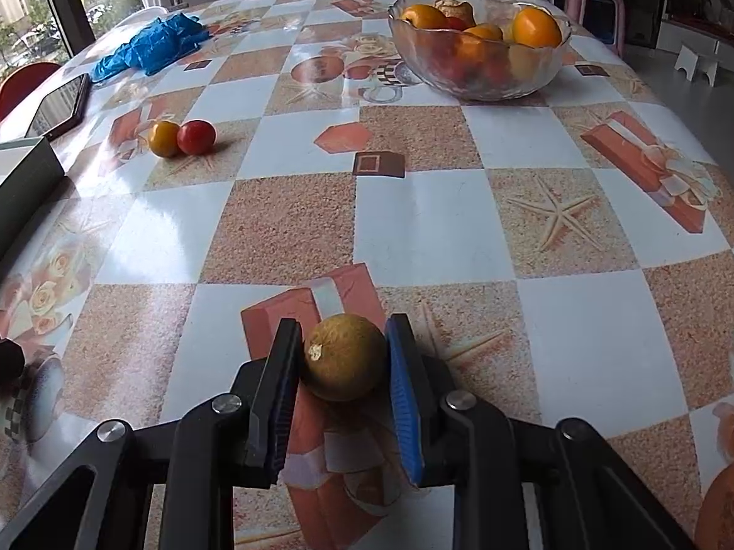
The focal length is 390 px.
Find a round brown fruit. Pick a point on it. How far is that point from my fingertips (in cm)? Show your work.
Where the fingertips would meet: pixel (344, 339), depth ≈ 12.9 cm
Round brown fruit: pixel (344, 349), depth ≈ 10.5 cm
Forward = object depth − fingertip depth = 10.5 − 12.9 = -2.4 cm
Right of the fingertips ≈ 0.0 cm
Down from the fingertips ≈ -0.4 cm
Straight-line distance = √(forward² + right² + down²) = √((-2.4)² + 0.0² + (-0.4)²) = 2.4 cm
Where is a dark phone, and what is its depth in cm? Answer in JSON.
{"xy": [61, 109], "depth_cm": 32.0}
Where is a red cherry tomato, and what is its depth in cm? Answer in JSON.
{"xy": [194, 137], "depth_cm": 20.9}
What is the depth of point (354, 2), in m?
0.42
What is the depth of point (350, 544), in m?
0.08
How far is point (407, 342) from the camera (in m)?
0.10
